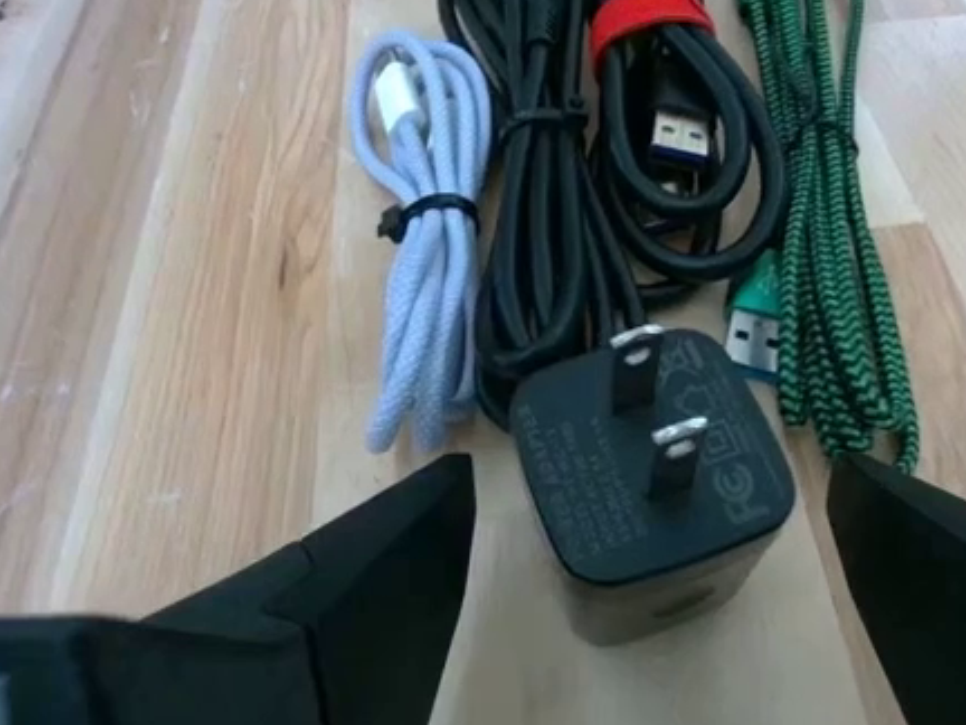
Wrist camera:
> Give the two-axis move, ignoring depth, that centers the gripper on the black plug block near (604, 462).
left 0.8 cm / up 1.0 cm
